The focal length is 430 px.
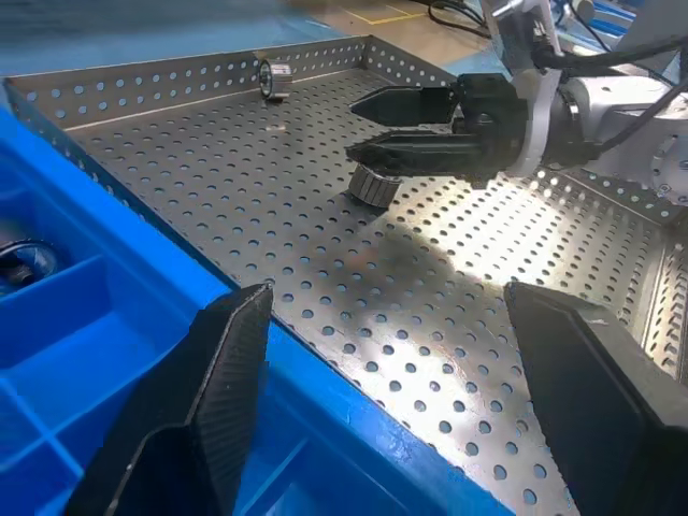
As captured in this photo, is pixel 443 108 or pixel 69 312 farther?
pixel 443 108

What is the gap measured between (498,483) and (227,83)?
0.376 m

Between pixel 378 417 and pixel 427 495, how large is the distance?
24 mm

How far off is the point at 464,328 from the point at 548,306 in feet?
0.549

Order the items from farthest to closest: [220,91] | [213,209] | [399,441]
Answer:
[220,91] → [213,209] → [399,441]

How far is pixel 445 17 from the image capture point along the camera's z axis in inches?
33.83

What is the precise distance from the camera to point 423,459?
4.67 inches

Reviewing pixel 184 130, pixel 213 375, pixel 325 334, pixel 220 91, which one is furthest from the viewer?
pixel 220 91

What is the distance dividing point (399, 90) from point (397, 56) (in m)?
0.246

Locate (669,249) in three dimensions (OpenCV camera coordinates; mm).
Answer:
(282, -8, 359)

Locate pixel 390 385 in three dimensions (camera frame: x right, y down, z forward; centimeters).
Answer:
(2.2, 6.2, 20.6)

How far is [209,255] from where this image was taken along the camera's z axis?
0.787ft

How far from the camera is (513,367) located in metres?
0.232

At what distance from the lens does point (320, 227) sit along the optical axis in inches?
11.18

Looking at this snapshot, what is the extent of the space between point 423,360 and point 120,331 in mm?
146

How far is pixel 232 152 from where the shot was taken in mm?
327

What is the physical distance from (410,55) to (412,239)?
0.999ft

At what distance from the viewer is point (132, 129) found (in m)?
0.316

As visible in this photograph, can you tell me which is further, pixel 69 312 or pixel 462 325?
pixel 462 325

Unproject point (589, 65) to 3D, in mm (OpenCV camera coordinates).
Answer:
(132, -105, 224)

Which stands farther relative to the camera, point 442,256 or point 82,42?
point 82,42

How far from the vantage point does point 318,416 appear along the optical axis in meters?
0.125

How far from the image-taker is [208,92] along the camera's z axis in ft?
1.226
